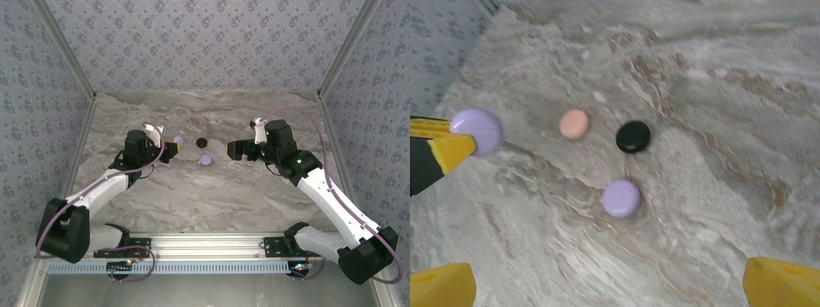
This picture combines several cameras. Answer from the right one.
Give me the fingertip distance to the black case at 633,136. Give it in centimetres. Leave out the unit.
29.2
